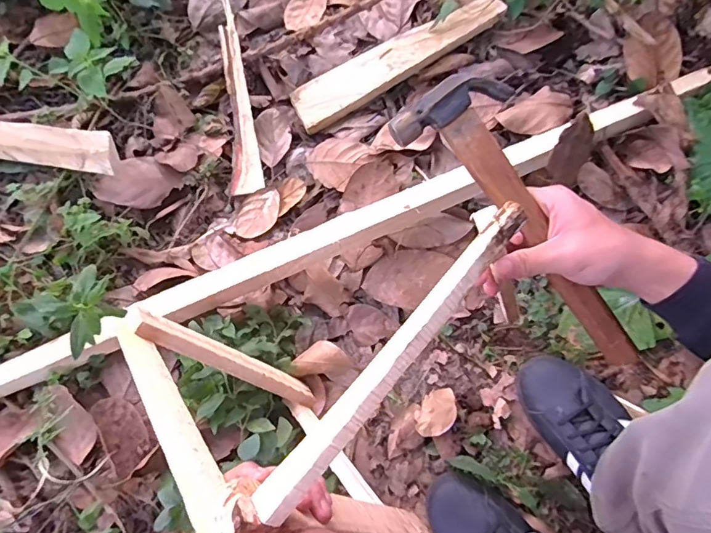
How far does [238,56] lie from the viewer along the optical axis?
727 millimetres

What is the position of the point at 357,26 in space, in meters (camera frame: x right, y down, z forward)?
(0.003, -0.389, 0.787)

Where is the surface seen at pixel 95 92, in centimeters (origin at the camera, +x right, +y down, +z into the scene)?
(-31.4, -21.1, 58.8)

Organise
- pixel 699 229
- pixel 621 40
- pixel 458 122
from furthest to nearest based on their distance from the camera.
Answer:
pixel 621 40 → pixel 699 229 → pixel 458 122

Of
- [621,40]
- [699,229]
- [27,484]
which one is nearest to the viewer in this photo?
[27,484]

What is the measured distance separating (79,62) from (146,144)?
0.488 feet

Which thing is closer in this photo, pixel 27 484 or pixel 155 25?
pixel 27 484

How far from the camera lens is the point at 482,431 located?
0.609 m

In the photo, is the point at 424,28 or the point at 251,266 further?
the point at 424,28

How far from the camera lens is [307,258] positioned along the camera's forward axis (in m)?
0.617

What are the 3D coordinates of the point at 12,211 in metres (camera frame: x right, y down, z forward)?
(-0.459, -0.074, 0.650)

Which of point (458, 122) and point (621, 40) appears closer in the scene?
point (458, 122)

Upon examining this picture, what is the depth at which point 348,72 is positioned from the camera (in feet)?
2.420

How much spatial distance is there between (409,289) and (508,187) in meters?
0.291

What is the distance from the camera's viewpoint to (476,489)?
570 millimetres

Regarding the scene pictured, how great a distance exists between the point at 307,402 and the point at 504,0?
0.650m

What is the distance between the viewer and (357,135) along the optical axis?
723 mm

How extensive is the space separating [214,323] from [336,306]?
0.160m

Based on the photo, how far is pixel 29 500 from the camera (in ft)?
1.811

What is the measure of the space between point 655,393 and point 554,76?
0.471m

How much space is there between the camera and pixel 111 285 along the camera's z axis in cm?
63.7

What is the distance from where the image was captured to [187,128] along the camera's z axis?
72.0cm

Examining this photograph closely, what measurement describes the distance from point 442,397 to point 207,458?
1.132ft
